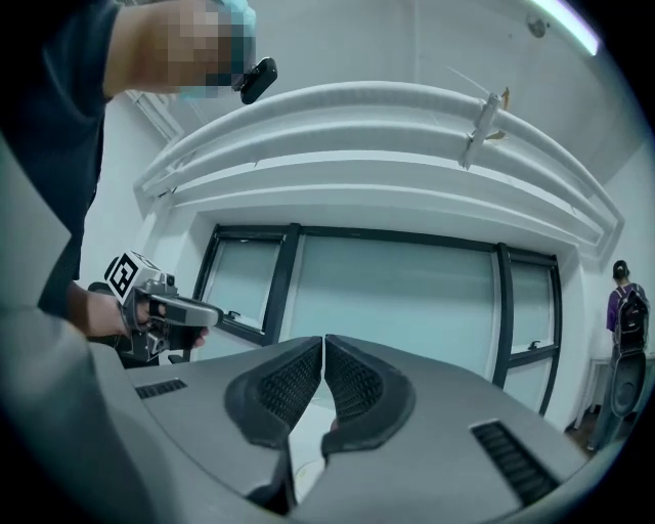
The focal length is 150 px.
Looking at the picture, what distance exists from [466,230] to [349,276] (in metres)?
0.91

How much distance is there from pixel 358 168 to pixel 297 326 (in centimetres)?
116.7

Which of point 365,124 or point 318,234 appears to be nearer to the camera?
point 365,124

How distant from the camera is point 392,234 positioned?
1106 millimetres

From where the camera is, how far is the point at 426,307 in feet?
3.09

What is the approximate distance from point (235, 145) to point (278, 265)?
2.961ft

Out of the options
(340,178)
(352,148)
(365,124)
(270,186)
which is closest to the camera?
(365,124)

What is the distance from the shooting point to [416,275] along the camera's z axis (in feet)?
3.36

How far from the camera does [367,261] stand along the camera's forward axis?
3.718 feet

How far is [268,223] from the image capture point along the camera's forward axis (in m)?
1.31

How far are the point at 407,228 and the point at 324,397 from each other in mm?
1344

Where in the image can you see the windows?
(409, 298)

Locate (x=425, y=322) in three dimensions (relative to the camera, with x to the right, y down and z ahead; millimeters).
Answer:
(673, 434, 913)

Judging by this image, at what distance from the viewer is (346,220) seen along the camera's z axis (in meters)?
1.08

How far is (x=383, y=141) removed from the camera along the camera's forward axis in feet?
2.14

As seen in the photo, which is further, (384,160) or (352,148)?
(384,160)

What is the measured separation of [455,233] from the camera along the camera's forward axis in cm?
93.1

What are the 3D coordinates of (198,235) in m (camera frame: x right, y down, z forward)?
(-1.273, -0.235, 1.264)
